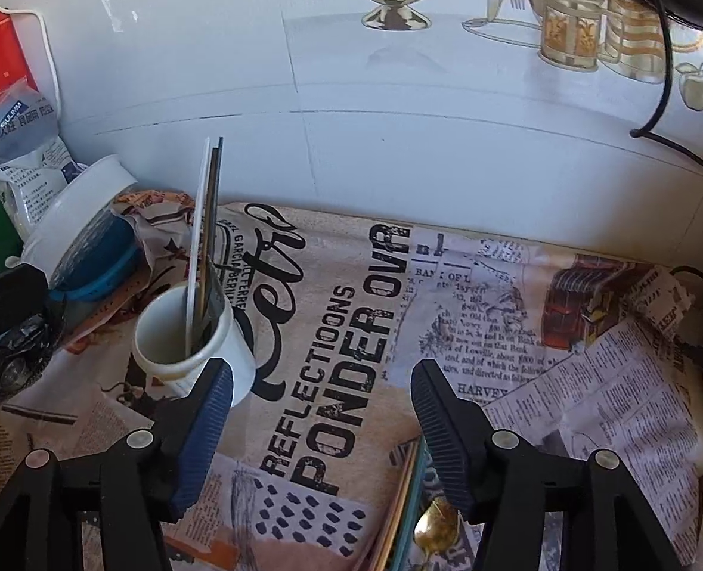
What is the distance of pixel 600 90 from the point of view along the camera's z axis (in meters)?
0.227

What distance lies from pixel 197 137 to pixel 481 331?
0.380 meters

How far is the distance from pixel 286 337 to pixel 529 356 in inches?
9.69

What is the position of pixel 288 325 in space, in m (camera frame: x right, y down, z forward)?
(-0.065, 0.042, 0.378)

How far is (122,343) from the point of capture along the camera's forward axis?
37.5 centimetres

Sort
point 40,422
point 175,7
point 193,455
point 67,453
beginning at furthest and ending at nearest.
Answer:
point 40,422, point 67,453, point 175,7, point 193,455

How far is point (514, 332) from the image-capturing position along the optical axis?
1.140 feet

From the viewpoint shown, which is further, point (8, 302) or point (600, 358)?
point (600, 358)

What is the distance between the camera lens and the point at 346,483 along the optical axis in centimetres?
27.1

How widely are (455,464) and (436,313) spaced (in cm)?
30.3

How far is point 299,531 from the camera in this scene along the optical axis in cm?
24.4

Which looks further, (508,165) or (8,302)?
(508,165)

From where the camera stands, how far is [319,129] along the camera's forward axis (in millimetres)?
340

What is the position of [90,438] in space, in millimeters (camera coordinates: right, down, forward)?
(-272, 167, 293)

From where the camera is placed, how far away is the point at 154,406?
32.1 centimetres

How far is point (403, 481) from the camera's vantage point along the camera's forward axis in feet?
0.858

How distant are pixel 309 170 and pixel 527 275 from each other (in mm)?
270

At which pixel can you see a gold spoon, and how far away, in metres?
(434,530), 0.235 metres
